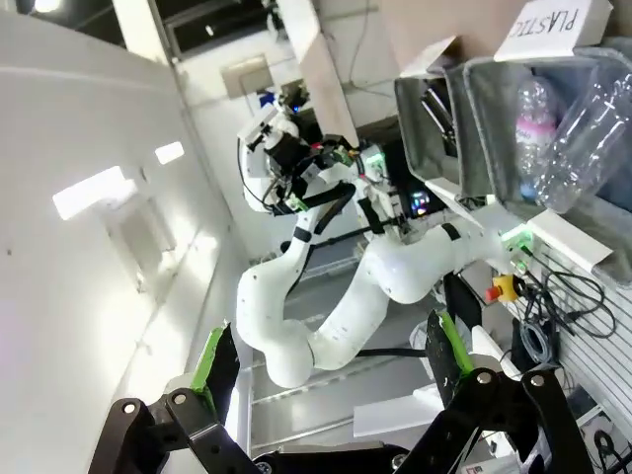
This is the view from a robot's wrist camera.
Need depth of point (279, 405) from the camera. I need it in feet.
11.3

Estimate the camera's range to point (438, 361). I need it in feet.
0.4

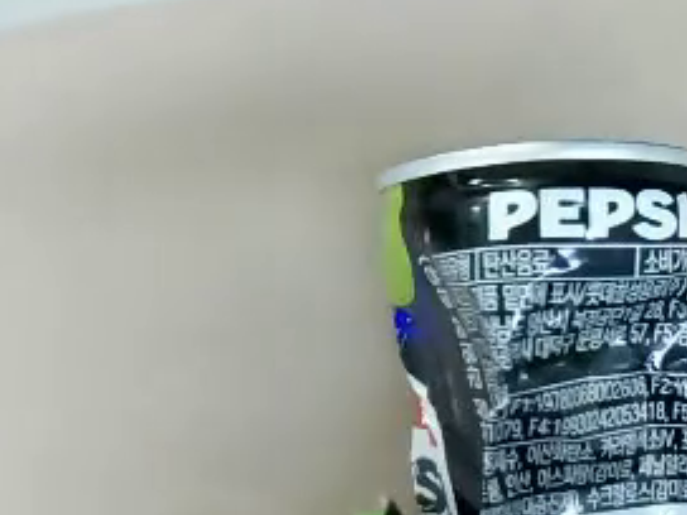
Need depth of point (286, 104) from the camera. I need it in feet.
0.5

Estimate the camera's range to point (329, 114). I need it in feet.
0.5

